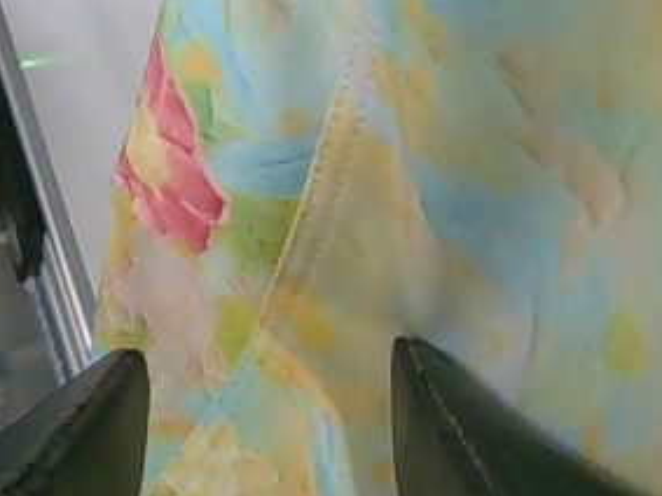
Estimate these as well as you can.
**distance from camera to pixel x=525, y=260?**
about 9.9 centimetres

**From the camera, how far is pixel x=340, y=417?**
about 14.5 centimetres

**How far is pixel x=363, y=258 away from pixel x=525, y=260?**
about 3.5 centimetres

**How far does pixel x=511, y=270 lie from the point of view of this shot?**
about 10.3 centimetres

